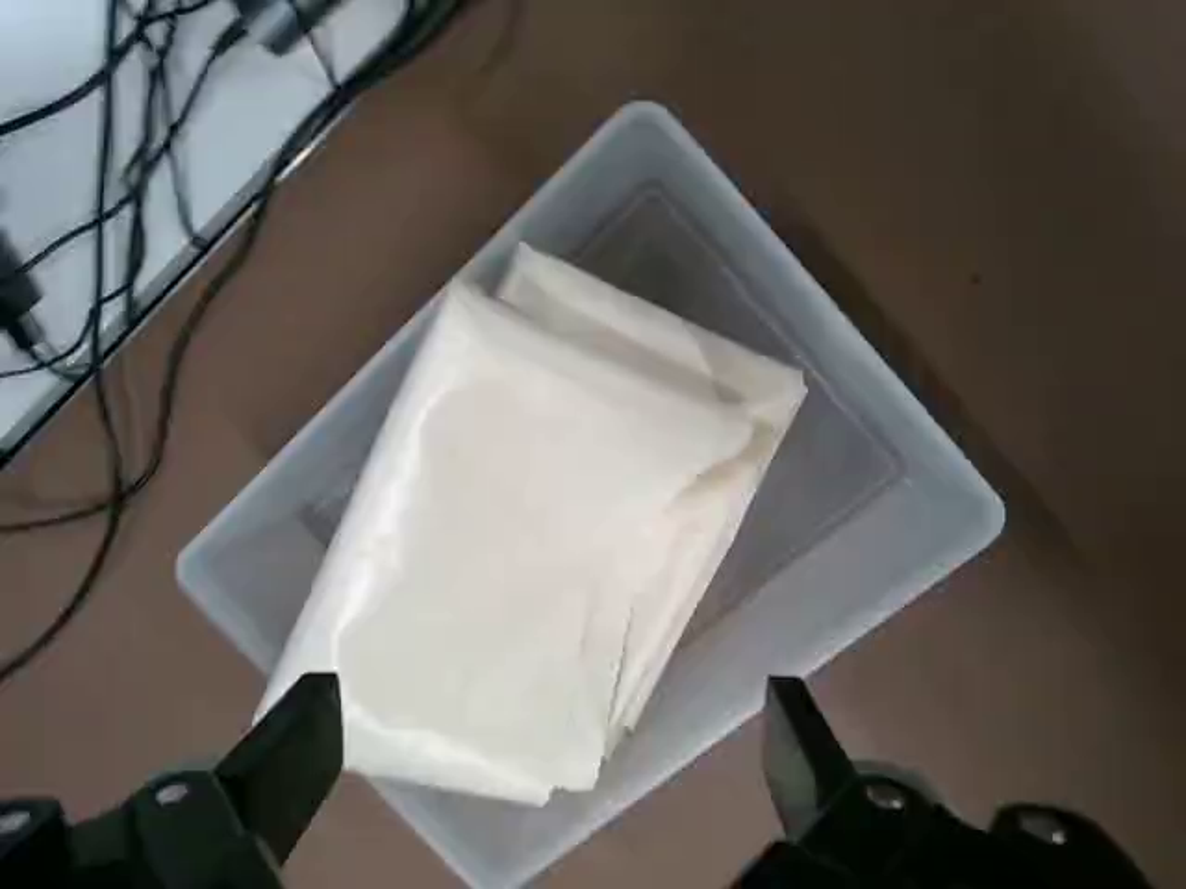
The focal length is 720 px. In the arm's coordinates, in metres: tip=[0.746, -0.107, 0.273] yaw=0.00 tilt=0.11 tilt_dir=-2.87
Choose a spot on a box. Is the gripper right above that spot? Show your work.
Box: at (871, 508)
Where the gripper would land: (625, 509)
Offset right in the picture ≈ 0.131 m
Offset up in the picture ≈ -0.020 m
Picture right, in the arm's axes = (cos(yaw), sin(yaw)) = (cos(0.00), sin(0.00)) = (1.000, 0.000)
Picture up, in the arm's axes = (-sin(yaw), cos(yaw)) = (0.000, 1.000)
Move = offset right × picture right + offset up × picture up = 0.131 × (1.000, 0.000) + (-0.020) × (0.000, 1.000) = (0.131, -0.020) m
Goal = tip + move = (0.746, -0.107) + (0.131, -0.020) = (0.877, -0.127) m
Length of the move = √(0.131² + (-0.020)²) = 0.133 m
Lined up (within 0.02 m)? 0.133 ≥ 0.02, so no
